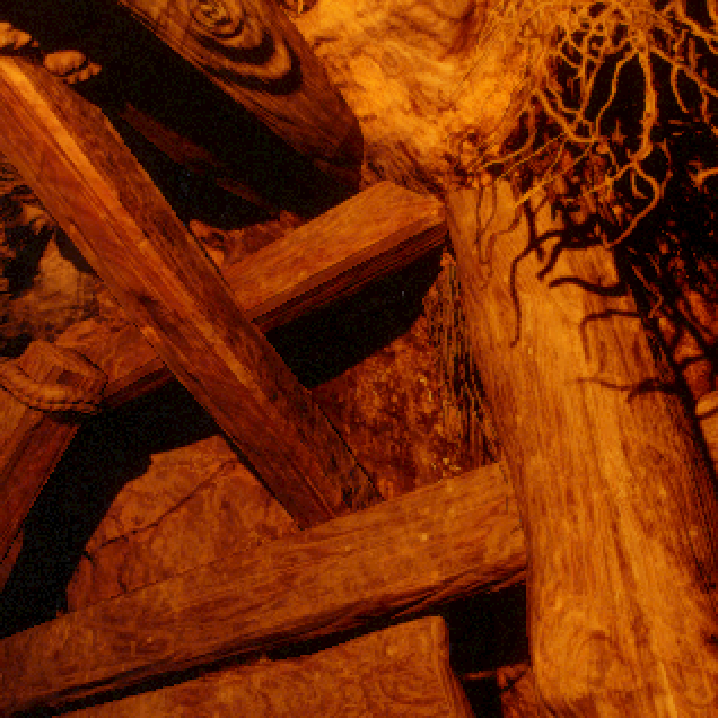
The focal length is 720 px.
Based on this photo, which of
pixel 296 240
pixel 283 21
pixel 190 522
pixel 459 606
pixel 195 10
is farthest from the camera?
pixel 190 522

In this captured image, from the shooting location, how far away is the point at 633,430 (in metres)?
1.16

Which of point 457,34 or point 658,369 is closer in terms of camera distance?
point 658,369

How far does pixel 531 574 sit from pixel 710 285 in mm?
736

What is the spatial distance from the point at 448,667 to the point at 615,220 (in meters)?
0.98

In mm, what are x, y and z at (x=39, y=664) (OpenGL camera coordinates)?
(-923, -897, -2173)

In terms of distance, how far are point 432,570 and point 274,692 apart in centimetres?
49

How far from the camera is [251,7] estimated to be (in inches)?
54.6

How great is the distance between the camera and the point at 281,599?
174cm

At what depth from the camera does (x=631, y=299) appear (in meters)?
1.28

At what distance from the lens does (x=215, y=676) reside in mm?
1798

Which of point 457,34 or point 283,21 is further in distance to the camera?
point 283,21

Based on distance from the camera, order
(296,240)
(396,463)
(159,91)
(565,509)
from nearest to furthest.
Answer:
(565,509) → (159,91) → (296,240) → (396,463)

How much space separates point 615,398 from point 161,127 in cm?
122

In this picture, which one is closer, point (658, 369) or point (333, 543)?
point (658, 369)

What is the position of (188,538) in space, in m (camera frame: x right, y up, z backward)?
(-0.55, -0.59, -2.41)

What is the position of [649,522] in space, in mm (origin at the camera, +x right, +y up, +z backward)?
(457, -257, -1093)

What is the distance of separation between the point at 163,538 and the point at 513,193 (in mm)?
1710

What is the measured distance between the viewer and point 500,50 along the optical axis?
1.35 metres

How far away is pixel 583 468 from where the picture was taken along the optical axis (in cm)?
116

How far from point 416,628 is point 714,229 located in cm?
106

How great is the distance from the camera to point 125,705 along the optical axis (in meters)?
1.93

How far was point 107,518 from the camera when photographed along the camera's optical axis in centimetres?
253
